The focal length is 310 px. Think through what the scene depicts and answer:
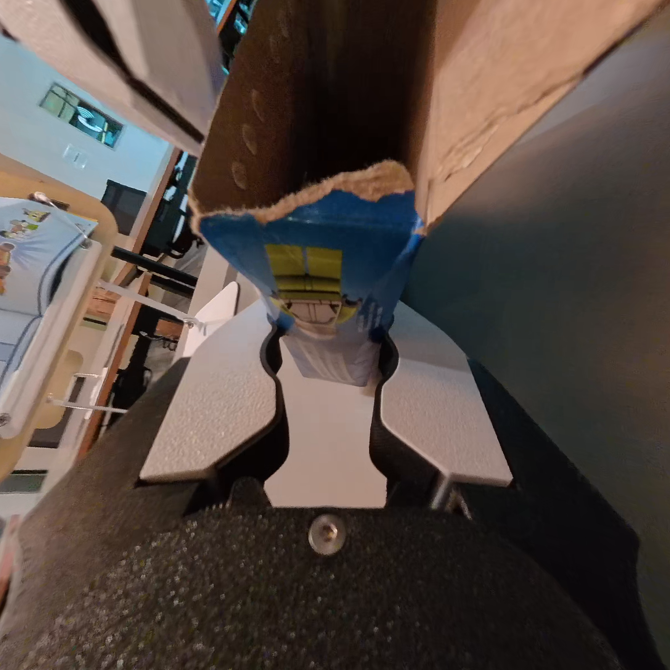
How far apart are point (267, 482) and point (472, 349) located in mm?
192

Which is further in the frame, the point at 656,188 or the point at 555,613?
the point at 656,188

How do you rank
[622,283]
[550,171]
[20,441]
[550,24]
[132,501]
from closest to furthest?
[550,24]
[132,501]
[622,283]
[550,171]
[20,441]

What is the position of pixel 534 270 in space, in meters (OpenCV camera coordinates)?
(0.098, -0.032, 0.151)

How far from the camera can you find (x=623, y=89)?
0.472ft

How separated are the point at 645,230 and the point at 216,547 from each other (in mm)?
179

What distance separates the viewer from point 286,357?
11.36 inches

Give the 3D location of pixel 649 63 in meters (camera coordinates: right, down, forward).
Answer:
(0.146, -0.127, 0.139)

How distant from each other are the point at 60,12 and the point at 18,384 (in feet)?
1.102

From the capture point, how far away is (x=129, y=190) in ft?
7.874

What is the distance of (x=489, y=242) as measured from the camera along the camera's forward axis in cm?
17.3

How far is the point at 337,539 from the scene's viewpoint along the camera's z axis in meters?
0.052

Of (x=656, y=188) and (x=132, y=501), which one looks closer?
(x=132, y=501)

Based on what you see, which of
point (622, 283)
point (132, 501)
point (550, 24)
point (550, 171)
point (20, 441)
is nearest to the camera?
point (550, 24)

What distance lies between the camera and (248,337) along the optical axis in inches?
3.90

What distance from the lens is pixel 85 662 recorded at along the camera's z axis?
0.126ft

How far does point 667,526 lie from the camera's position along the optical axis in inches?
3.96

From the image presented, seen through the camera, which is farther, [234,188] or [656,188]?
[656,188]

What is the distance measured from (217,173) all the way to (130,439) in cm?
6.1

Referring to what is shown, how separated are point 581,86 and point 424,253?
11.4cm

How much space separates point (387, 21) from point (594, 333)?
5.53 inches

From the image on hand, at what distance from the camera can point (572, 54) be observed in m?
0.035

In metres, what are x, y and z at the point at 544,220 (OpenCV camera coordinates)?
(0.105, -0.058, 0.154)
